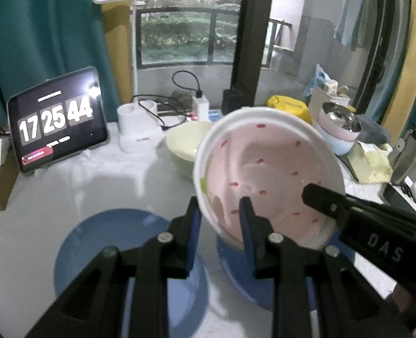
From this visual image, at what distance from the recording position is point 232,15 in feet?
1.382

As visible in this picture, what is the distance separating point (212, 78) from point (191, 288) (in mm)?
589

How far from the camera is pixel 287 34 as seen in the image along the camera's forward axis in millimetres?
467

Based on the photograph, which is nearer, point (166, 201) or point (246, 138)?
point (246, 138)

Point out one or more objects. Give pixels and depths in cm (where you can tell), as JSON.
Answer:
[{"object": "pale yellow bowl", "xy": [184, 145], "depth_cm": 35.5}, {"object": "blue plate", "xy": [95, 236], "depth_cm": 21.1}, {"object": "tablet clock", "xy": [55, 121]}, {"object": "pink strawberry-pattern bowl", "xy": [269, 173], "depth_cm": 17.5}]

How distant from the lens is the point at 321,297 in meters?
0.051

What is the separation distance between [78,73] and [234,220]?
419 millimetres

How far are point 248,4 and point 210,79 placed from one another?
28.5cm

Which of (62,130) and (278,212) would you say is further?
(62,130)

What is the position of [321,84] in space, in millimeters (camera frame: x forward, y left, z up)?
(434, -333, 244)

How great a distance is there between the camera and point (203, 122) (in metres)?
0.353

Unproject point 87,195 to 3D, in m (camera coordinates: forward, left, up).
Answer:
(0.281, 0.215, -0.051)

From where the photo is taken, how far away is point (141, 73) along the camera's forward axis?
1.599 ft

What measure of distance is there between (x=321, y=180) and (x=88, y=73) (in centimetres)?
45.5

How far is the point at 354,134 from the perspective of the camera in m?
0.317

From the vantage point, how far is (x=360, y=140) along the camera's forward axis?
1.295ft

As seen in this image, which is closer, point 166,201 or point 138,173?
point 166,201

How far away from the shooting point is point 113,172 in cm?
32.7
